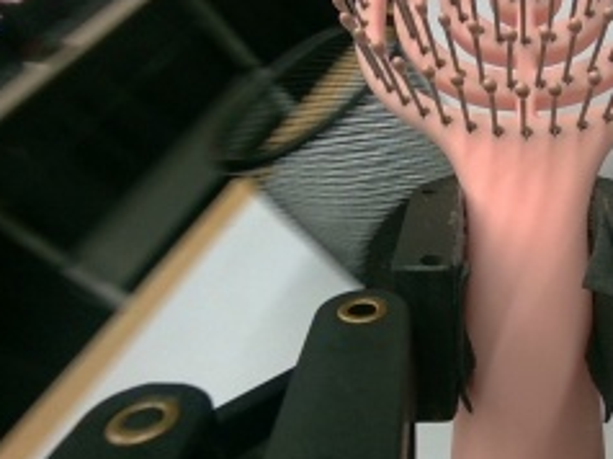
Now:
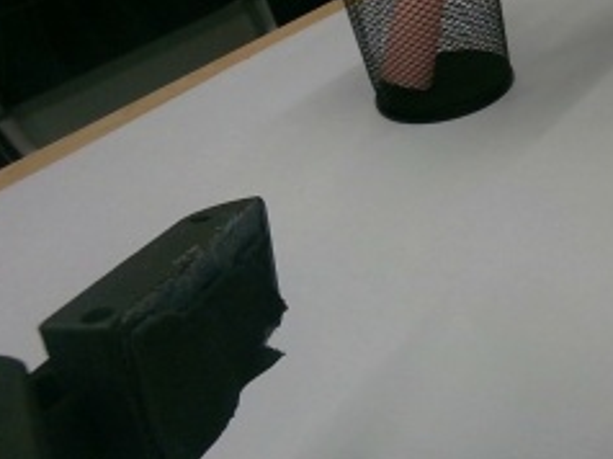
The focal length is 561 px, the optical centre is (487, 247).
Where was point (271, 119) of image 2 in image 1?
[270, 317]
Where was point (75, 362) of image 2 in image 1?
on the gripper
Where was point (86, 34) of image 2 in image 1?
[120, 159]
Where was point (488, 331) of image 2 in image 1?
out of view
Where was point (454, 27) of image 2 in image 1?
hidden
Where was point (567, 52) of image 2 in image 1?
hidden
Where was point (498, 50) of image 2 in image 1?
hidden
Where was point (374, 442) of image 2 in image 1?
out of view
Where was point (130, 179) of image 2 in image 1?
hidden
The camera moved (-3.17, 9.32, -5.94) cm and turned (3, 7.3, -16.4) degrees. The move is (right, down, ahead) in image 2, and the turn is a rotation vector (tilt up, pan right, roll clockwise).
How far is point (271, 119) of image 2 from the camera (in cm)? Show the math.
In image 1: (270, 317)
Lens distortion: small
Corrected for the turn = (270, 317) rotated by (-3, -7.3, 16.4) degrees = (166, 273)
Parallax in y = 273 - 119 = 154 px
Pixels from centre = 273 - 247 = 26 px
Depth = (focal length * move down - pixels from centre * move ahead) / parallax = (561 * 9.32 - 26 * (-5.94)) / 154 = (5228.52 - (-154.44)) / 154 = 5382.96 / 154 = 35.0 cm
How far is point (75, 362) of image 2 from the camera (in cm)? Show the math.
In image 1: it moves with the camera, so can't triangulate
Depth by eye: about 6.4 cm
